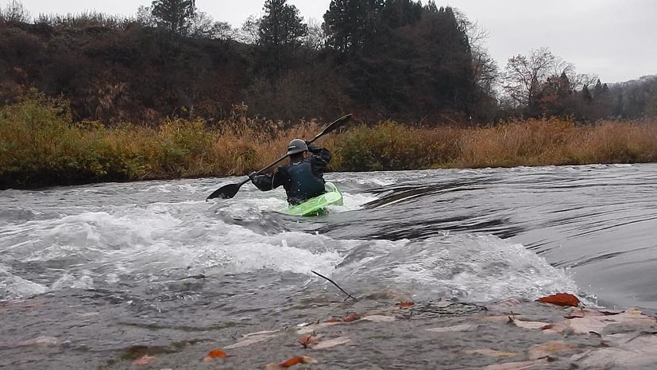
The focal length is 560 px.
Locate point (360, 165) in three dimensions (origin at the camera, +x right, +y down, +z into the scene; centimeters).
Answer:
(85, -51, 1502)

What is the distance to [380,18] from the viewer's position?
132 feet

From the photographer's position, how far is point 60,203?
8500 mm

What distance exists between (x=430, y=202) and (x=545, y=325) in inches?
209

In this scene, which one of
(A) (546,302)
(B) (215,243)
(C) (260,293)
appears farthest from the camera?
(B) (215,243)

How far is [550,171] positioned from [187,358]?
11.6 meters

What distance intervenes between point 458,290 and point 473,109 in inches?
1531

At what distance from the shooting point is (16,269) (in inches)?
157

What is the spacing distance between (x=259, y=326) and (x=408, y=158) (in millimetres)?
13095

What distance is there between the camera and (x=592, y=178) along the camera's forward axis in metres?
10.1

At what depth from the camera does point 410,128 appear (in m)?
16.1

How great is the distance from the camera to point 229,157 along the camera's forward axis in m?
14.0

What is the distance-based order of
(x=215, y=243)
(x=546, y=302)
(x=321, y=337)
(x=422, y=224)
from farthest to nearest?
(x=422, y=224) > (x=215, y=243) > (x=546, y=302) > (x=321, y=337)

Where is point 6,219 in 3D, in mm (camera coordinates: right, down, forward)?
(-3521, 374, 6133)

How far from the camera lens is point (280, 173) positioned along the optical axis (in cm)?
715

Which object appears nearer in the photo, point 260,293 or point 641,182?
point 260,293

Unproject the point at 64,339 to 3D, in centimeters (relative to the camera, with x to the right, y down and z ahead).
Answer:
(-122, 71, 259)

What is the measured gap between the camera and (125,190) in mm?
10547

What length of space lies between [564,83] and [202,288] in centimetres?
4233

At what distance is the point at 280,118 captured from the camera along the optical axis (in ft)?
98.2

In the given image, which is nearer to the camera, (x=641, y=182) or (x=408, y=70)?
(x=641, y=182)

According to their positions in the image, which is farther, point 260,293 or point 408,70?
point 408,70

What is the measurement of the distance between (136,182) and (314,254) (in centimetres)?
890
